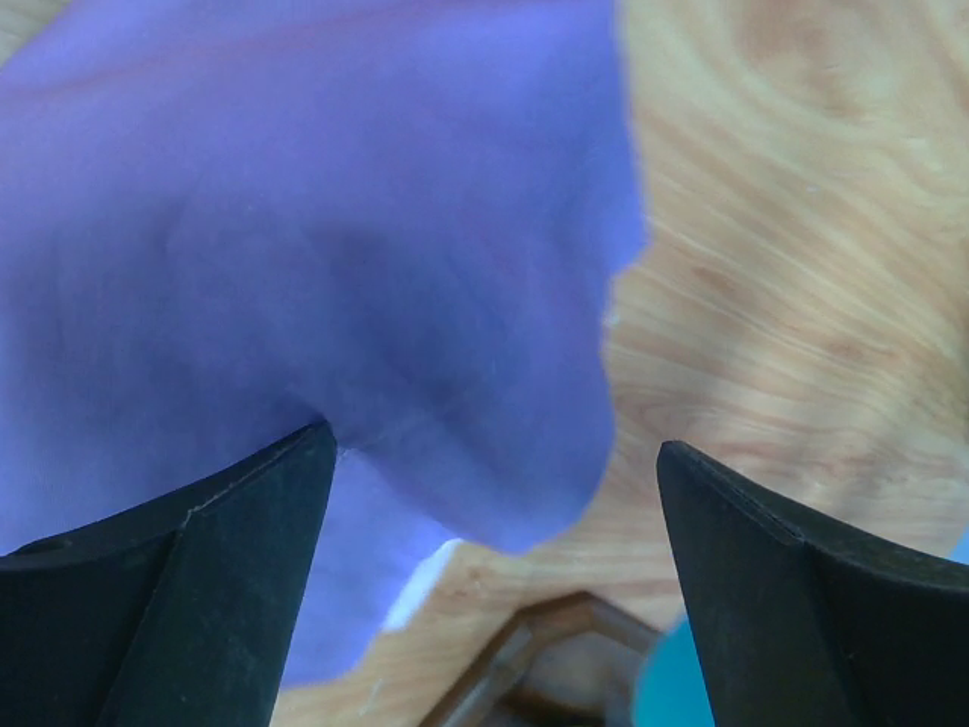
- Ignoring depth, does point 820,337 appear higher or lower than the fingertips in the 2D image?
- higher
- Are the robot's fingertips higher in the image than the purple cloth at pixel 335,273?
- no
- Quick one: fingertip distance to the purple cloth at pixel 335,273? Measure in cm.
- 5.7 cm
